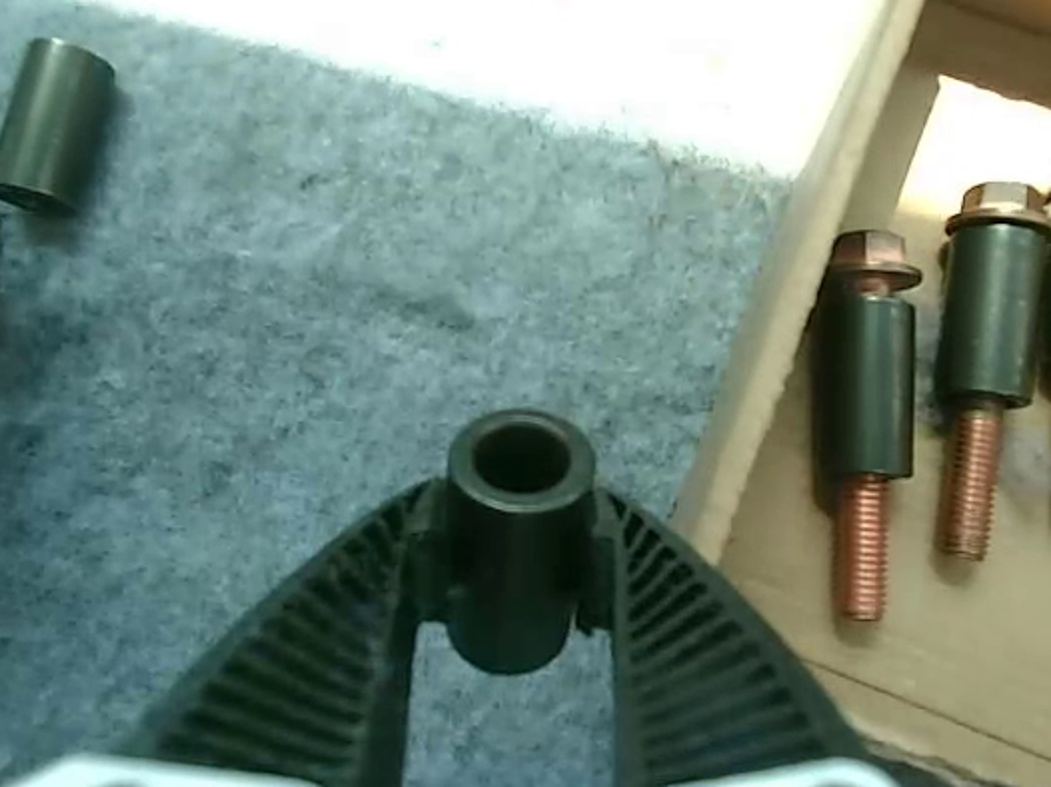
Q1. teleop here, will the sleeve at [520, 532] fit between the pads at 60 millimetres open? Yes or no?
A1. Yes.

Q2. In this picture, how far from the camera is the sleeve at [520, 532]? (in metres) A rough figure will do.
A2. 0.11 metres.

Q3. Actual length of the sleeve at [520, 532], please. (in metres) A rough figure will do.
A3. 0.04 metres.

